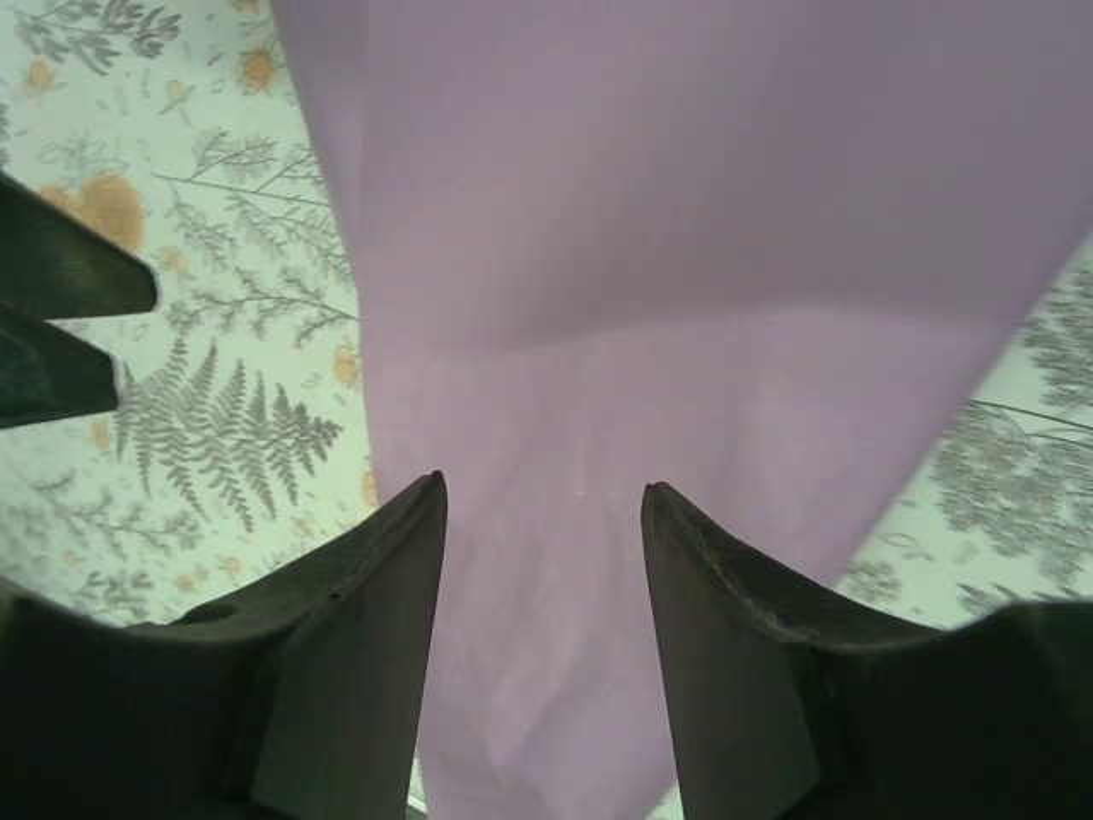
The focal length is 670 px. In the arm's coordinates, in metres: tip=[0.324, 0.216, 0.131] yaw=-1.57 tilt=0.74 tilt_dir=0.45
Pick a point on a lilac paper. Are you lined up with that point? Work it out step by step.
Lilac paper: pixel (714, 248)
Going straight down, the gripper lands at: (651, 405)
Error right in the picture: about 0.019 m
Error up in the picture: about 0.055 m
Picture right, in the arm's axes = (cos(yaw), sin(yaw)) = (cos(-1.57), sin(-1.57)) = (0.001, -1.000)
Picture up, in the arm's axes = (-sin(yaw), cos(yaw)) = (1.000, 0.001)
Move = error right * picture right + error up * picture up = 0.019 * (0.001, -1.000) + 0.055 * (1.000, 0.001) = (0.055, -0.019) m
Target = tip + move = (0.324, 0.216) + (0.055, -0.019) = (0.379, 0.197) m
Distance to move = sqrt(0.055^2 + (-0.019)^2) = 0.058 m
Lined up (within 0.02 m)? 0.058 >= 0.02, so no
